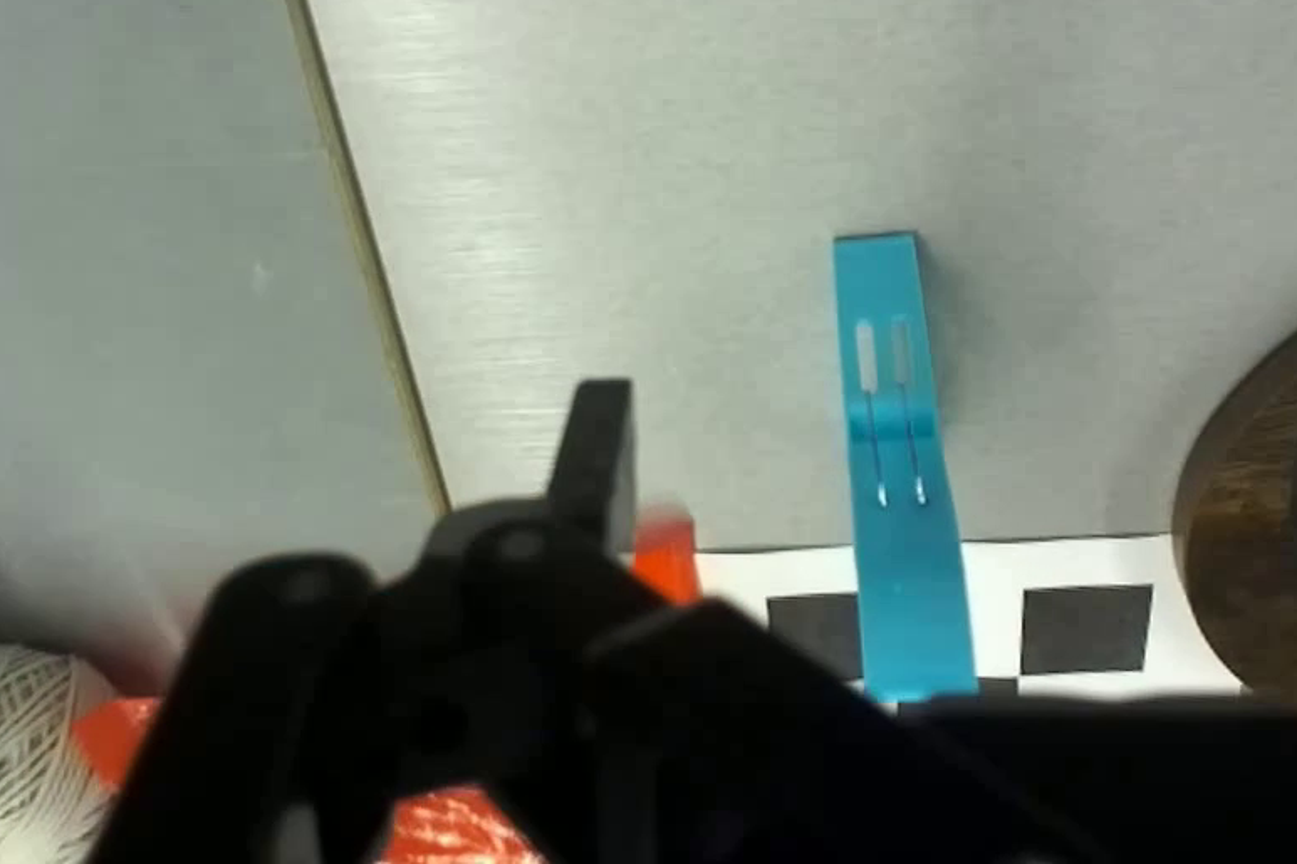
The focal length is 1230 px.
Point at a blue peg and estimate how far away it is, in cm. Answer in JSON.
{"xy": [896, 472], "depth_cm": 28.4}
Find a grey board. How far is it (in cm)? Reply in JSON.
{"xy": [12, 192], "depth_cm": 34.0}
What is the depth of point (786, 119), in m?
0.307
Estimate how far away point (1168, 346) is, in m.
0.333
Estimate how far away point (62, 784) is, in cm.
38.8
